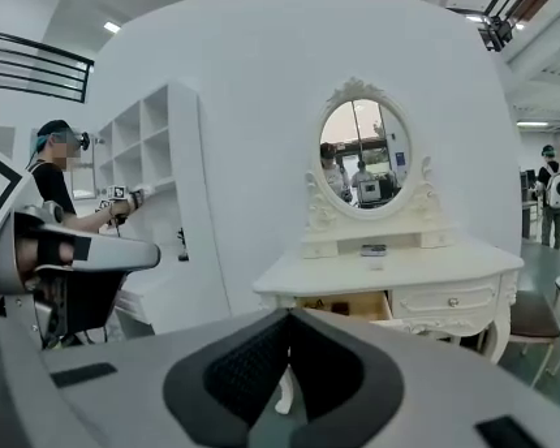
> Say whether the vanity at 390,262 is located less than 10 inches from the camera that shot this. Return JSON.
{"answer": false}
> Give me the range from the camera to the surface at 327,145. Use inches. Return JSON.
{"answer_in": 37.3}
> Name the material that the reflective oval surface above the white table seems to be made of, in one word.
Glass
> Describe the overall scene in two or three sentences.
A white, ornately carved dressing table with an oval mirror stands against a white wall, and one of its drawers is open. On the left, a person wearing a cap and headgear holds a device near white wall shelving, with part of a robot or mechanical device in front of them. Another person stands in the background on the far right, and dark gripper fingers are visible at the bottom.
